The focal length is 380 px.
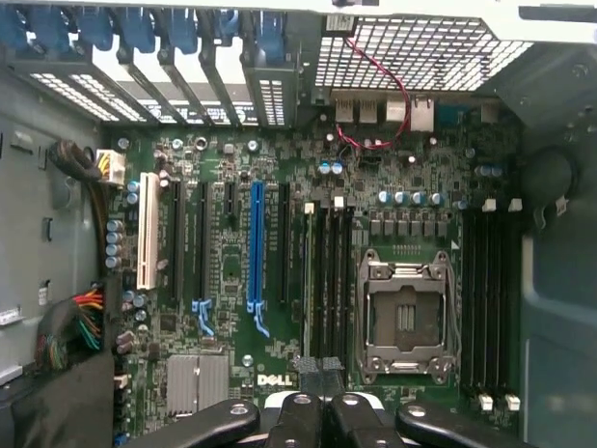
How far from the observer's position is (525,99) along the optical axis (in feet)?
0.760

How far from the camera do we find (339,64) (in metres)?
0.227

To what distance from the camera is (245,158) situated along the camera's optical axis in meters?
0.296

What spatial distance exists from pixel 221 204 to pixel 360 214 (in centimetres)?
10.8

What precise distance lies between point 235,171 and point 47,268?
0.463 ft

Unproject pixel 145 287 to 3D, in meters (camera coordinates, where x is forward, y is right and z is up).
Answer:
(0.276, -0.112, -0.046)

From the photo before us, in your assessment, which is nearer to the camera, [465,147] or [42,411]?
[42,411]

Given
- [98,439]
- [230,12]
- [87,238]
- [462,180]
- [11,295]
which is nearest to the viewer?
[230,12]

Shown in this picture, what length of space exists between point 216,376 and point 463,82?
27.0 centimetres

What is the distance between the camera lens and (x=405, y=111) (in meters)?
0.270

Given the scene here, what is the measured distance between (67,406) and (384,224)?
9.21 inches

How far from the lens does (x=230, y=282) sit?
0.957 ft

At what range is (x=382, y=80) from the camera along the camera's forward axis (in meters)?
0.250

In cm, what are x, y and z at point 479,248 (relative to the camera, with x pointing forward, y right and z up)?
(29.4, 14.1, -1.9)

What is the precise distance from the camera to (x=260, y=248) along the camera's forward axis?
285 millimetres

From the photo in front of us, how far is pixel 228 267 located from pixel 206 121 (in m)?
0.111

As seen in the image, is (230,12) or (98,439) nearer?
(230,12)

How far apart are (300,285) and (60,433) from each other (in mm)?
172

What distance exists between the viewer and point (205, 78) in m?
0.207

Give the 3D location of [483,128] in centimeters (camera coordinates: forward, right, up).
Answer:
(29.9, 14.7, 7.5)

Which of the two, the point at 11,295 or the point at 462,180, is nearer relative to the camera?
the point at 11,295

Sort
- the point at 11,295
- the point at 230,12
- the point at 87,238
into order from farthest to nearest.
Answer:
the point at 87,238 → the point at 11,295 → the point at 230,12

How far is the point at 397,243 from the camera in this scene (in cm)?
29.5
